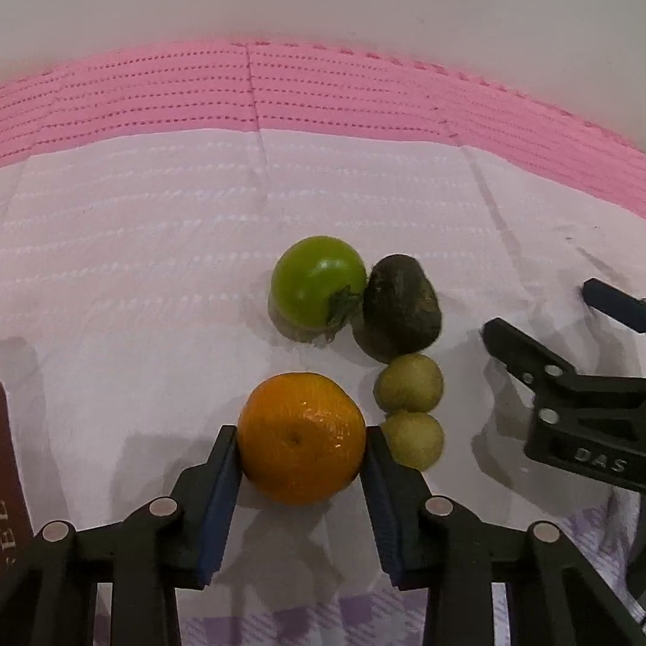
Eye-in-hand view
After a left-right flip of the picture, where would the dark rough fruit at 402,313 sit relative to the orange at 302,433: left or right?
left
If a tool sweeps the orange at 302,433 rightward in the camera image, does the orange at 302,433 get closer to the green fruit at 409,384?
yes
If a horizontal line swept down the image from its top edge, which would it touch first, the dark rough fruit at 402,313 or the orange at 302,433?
the dark rough fruit
